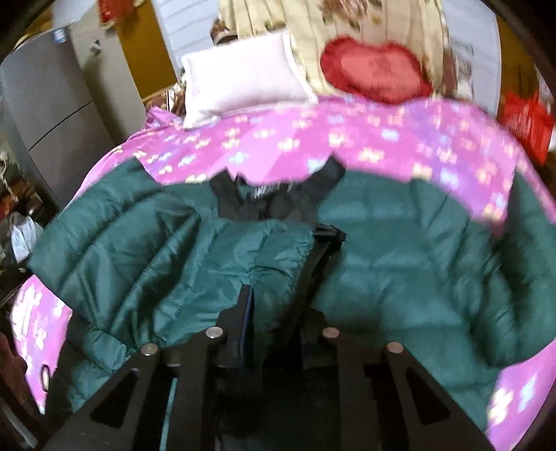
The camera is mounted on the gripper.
Measured from the camera, the green padded jacket at (400,278) is 5.8 inches away.
The z-distance from the camera to the spot at (438,224) is 6.2 inches.
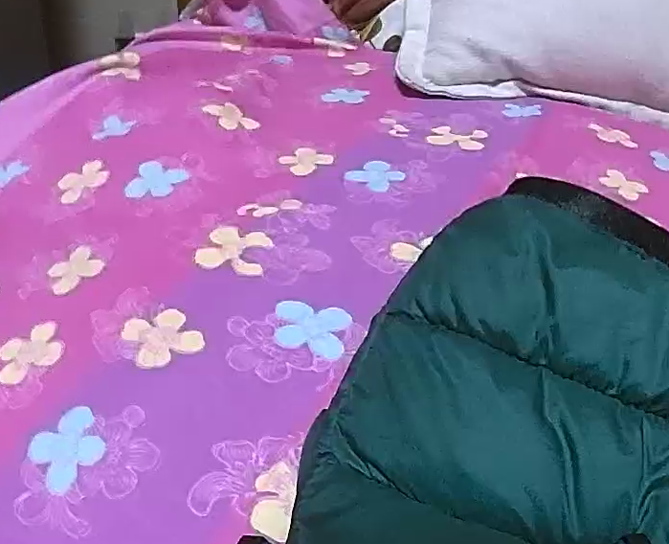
Measured from the camera, the pink flowered bedspread at (64,285) is 12.1 inches away.
The z-distance from the camera to the spot at (163,213) is 14.1 inches.
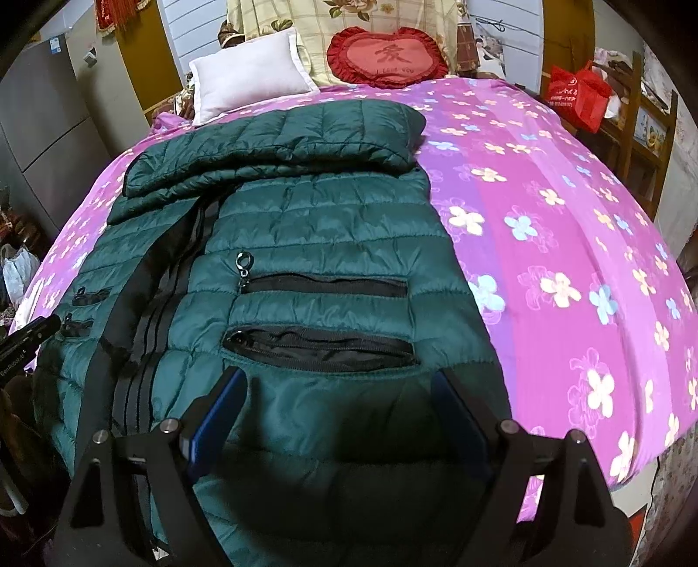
Measured from the camera, the spot at (408,197) is 8.4 inches away.
The z-distance from the camera to the spot at (433,111) is 17.0 inches.
